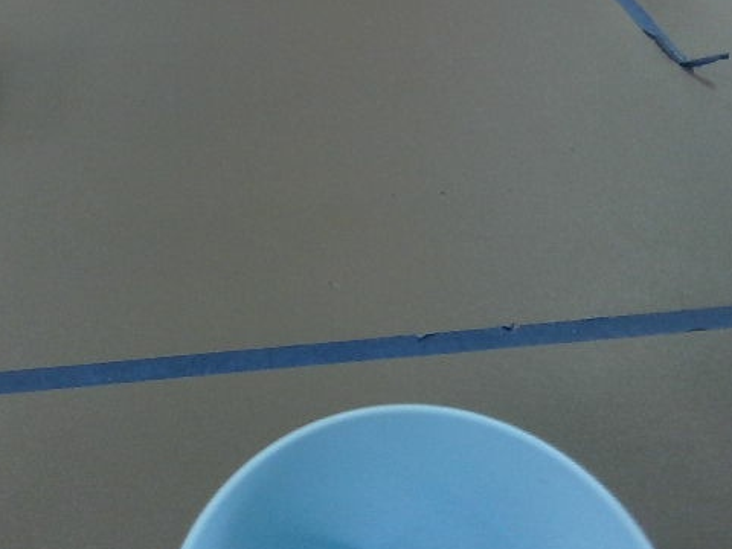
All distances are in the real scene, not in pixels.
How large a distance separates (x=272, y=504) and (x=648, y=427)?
131mm

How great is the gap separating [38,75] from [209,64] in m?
0.09

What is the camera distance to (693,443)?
224mm

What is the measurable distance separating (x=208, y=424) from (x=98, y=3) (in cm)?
32.0

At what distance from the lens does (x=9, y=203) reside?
0.998 ft

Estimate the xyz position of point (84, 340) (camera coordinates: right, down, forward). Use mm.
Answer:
(-102, 24, 251)

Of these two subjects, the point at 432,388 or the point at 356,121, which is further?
the point at 356,121

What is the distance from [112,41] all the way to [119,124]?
0.282ft

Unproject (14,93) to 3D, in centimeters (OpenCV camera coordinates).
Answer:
(-18.4, -9.5, 36.6)

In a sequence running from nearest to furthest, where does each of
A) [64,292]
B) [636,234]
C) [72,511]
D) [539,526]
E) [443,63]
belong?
1. [539,526]
2. [72,511]
3. [64,292]
4. [636,234]
5. [443,63]

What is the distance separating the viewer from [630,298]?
0.877 ft

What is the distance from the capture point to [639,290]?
27.0 cm

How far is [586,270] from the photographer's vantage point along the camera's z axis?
0.28 meters

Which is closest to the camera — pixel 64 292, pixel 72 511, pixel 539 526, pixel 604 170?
pixel 539 526

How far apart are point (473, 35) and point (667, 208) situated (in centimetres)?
16.2

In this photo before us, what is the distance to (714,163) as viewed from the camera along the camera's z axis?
325 millimetres

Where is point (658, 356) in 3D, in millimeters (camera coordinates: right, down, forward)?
(100, 28, 248)

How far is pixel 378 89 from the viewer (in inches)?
14.44

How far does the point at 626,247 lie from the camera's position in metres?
0.29

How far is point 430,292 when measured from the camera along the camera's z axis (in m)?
0.27

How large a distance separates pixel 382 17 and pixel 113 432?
0.968 feet

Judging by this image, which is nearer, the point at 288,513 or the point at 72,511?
the point at 288,513

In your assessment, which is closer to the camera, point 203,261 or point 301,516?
point 301,516
